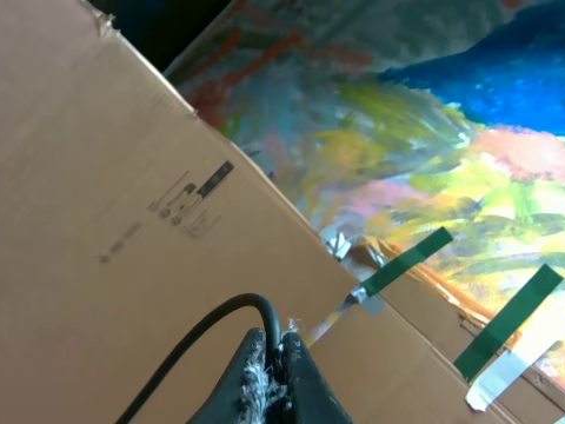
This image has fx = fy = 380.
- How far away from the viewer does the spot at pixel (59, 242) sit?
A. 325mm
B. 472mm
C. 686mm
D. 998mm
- B
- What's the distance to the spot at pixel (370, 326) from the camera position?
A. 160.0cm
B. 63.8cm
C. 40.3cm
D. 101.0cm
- D
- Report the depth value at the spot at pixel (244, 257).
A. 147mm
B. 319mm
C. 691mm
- C
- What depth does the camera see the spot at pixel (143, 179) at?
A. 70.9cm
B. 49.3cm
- B
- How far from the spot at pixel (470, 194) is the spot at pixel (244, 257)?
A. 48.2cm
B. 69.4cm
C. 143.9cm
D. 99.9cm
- B
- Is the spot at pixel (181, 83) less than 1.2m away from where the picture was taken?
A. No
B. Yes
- A
